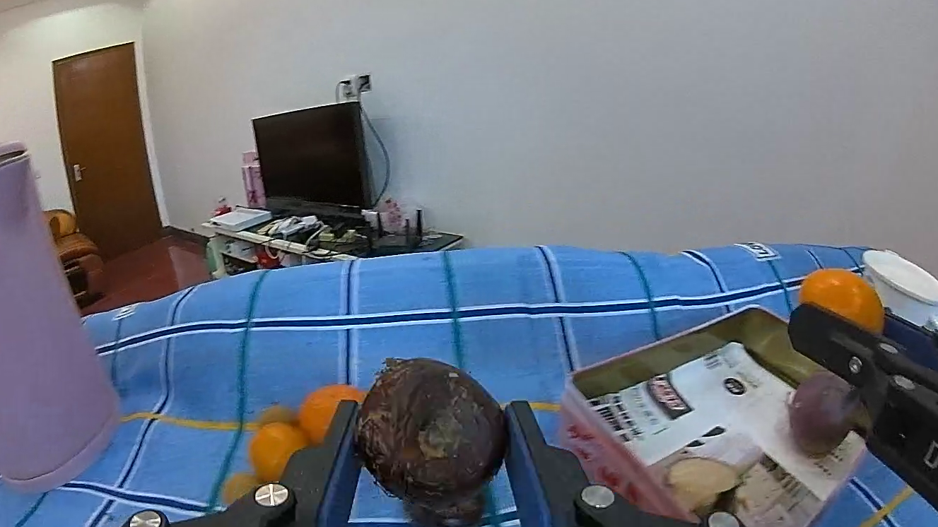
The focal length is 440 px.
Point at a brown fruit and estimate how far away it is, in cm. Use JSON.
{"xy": [431, 436], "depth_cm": 9.9}
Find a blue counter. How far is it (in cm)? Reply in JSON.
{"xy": [426, 302], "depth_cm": 32.0}
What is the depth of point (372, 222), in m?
1.62
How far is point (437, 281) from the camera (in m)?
0.33
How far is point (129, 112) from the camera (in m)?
3.20
